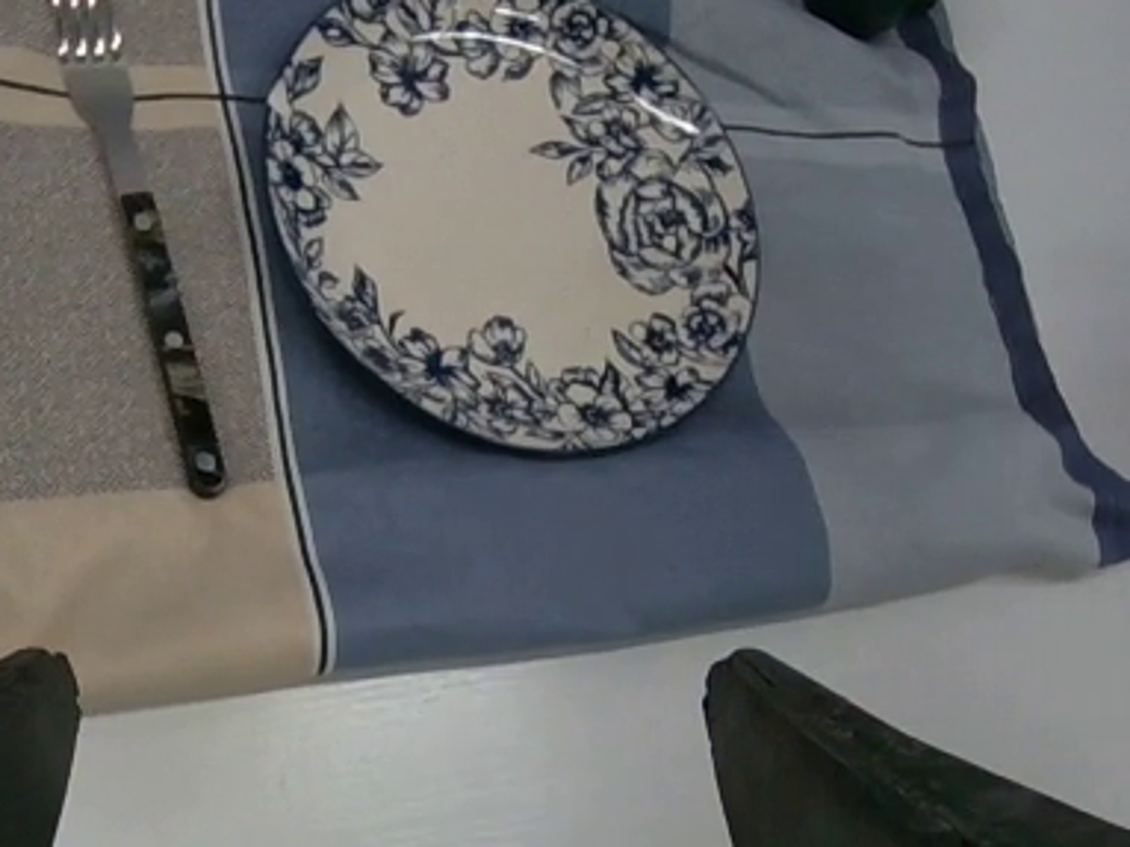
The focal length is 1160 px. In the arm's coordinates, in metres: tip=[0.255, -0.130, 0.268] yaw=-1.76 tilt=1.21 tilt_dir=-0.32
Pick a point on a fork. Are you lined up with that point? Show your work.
Fork: pixel (89, 39)
Going straight down, the gripper lands at: (163, 811)
Gap right in the image ≈ -0.048 m
Gap up in the image ≈ 0.280 m
Image right, in the arm's axes = (cos(yaw), sin(yaw)) = (cos(-1.76), sin(-1.76)) = (-0.188, -0.982)
Image up, in the arm's axes = (-sin(yaw), cos(yaw)) = (0.982, -0.188)
Move = gap right × image right + gap up × image up = -0.048 × (-0.188, -0.982) + 0.280 × (0.982, -0.188) = (0.284, -0.006) m
Target = tip + move = (0.255, -0.130) + (0.284, -0.006) = (0.539, -0.136) m
Distance to move = √(0.284² + (-0.006)²) = 0.284 m
Lined up (within 0.02 m)? 0.284 ≥ 0.02, so no
